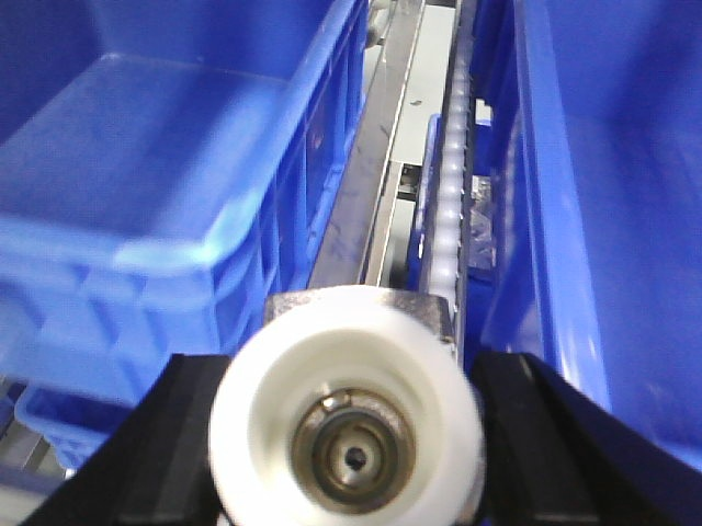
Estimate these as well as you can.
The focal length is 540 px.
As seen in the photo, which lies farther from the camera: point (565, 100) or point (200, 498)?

Point (565, 100)

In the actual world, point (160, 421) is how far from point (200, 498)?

1.5 cm

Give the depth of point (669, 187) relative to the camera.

51.9 cm

